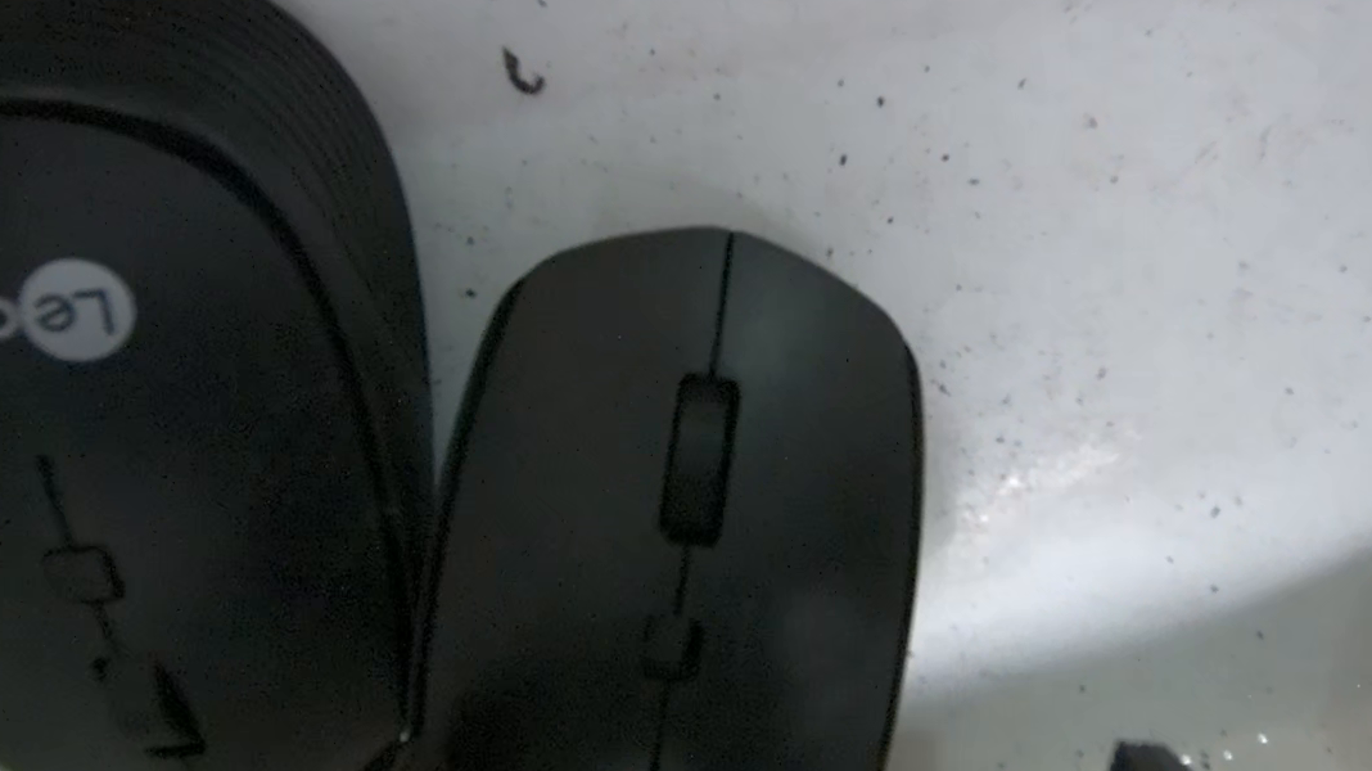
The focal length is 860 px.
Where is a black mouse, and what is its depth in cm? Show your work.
Pixel: (684, 456)
Edges: (439, 604), (905, 638)
Size in the image = √((905 - 439)² + (638 - 604)²) = 467 px
True size ≈ 5.0 cm
Distance from the camera = focal length · true size / size in the image = 860 · 5.0 / 467 = 9.2 cm
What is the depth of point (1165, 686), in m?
0.129
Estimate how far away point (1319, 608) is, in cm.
13.0
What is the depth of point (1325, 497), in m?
0.126
